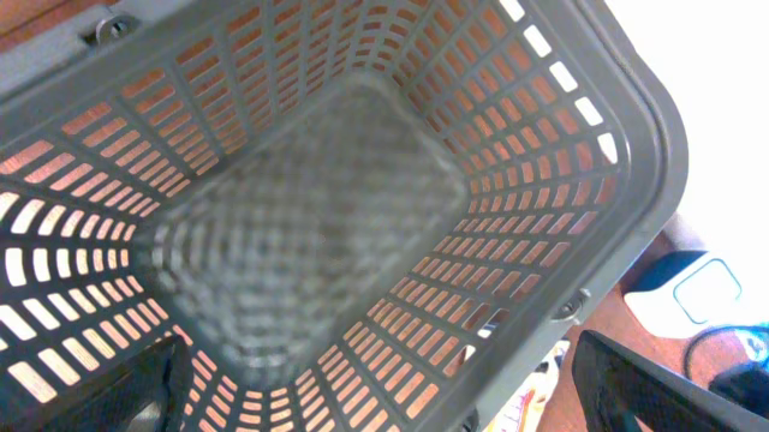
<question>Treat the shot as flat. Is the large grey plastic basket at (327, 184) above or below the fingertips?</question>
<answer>above</answer>
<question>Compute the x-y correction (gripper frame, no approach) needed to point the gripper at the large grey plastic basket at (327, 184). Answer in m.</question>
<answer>left by 0.069 m / down by 0.096 m</answer>
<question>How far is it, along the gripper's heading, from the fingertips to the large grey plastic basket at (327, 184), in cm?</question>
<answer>approximately 35.9 cm</answer>
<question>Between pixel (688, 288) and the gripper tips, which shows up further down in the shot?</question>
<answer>the gripper tips</answer>
